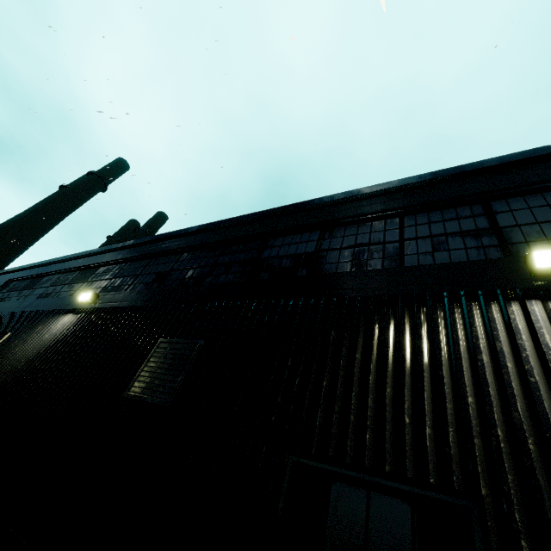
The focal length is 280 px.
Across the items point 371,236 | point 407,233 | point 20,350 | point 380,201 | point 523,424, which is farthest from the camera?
point 20,350

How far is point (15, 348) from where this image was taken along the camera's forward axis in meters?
6.93

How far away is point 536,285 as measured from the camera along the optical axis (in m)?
2.87

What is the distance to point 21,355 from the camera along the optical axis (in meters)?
6.52

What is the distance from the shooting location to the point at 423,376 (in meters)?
2.68

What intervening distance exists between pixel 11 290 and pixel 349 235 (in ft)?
46.7

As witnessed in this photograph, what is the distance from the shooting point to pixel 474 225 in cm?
400

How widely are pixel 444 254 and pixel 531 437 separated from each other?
7.76 ft

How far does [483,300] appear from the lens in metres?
2.99

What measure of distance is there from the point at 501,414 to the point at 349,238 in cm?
329

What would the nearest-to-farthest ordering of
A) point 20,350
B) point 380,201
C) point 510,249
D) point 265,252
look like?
point 510,249, point 380,201, point 265,252, point 20,350

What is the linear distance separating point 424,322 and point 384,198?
114 inches

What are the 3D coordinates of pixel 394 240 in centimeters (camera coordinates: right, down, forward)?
(192, -56, 444)

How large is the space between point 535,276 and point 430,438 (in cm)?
209

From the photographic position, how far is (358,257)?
4.49 meters

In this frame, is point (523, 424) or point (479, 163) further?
point (479, 163)

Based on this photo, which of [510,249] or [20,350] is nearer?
[510,249]

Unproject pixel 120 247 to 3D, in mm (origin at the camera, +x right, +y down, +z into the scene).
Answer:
(-5165, -930, 9156)

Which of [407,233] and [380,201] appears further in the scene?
[380,201]

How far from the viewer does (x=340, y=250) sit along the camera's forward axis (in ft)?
15.8

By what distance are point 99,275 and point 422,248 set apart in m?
9.02

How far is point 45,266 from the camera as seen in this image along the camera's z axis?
462 inches

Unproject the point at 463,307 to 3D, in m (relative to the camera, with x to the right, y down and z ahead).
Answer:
(2.06, 0.35, 3.01)
